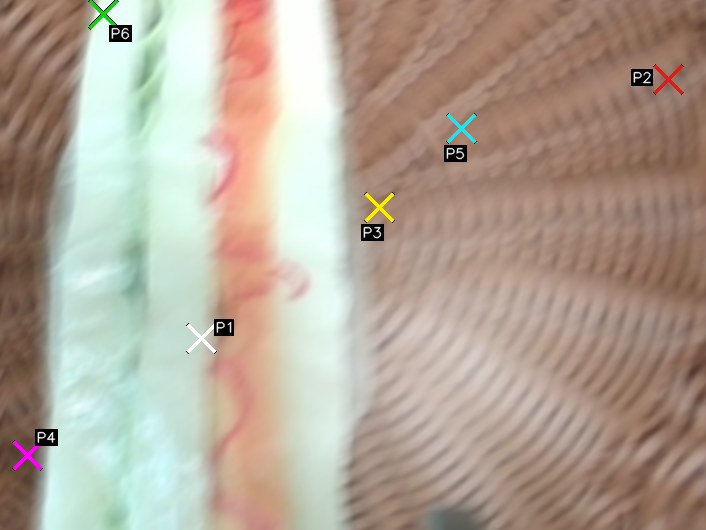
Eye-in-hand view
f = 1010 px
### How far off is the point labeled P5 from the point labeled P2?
Around 5.0 cm.

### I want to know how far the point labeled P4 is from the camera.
Around 25.6 cm.

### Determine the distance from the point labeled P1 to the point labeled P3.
Around 10.1 cm.

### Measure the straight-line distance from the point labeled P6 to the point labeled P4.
Around 12.1 cm.

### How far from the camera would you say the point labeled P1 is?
Around 16.0 cm.

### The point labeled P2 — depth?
Around 25.3 cm.

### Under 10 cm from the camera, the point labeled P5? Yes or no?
No.

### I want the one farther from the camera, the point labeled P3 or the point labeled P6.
The point labeled P3.

